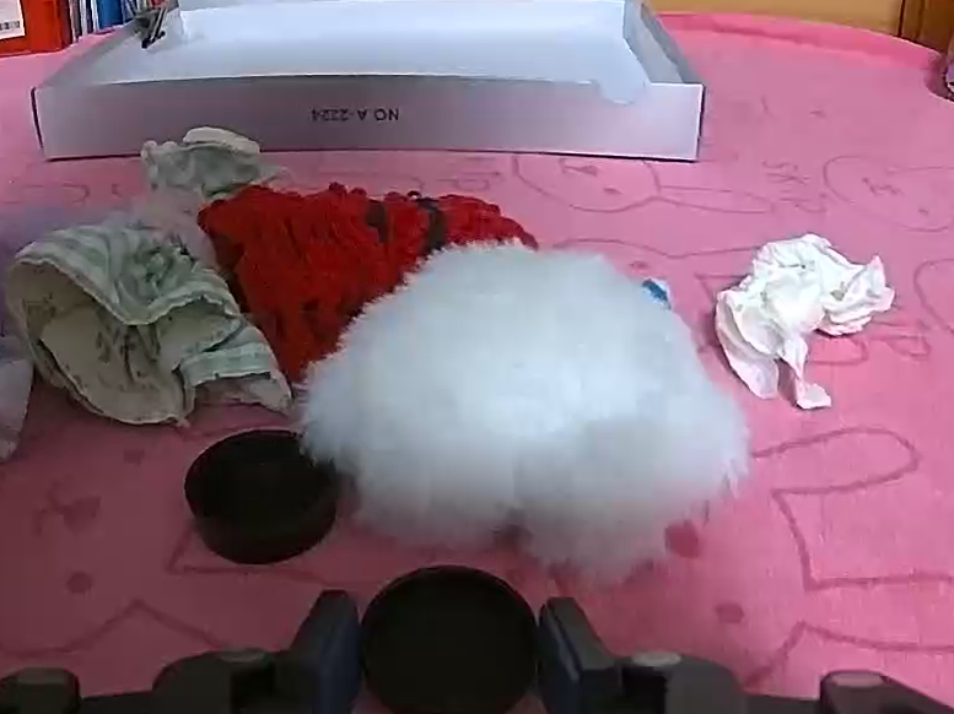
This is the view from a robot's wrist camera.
Input: If the white fluffy ball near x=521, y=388 were exchanged with the white tissue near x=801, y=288, would the white fluffy ball have to travel leftward in the camera's view?
Output: No
Input: If a box is put right beside the white fluffy ball on its left-hand side in the picture, is it horizontally closer to the white tissue than the white fluffy ball is?
Output: No
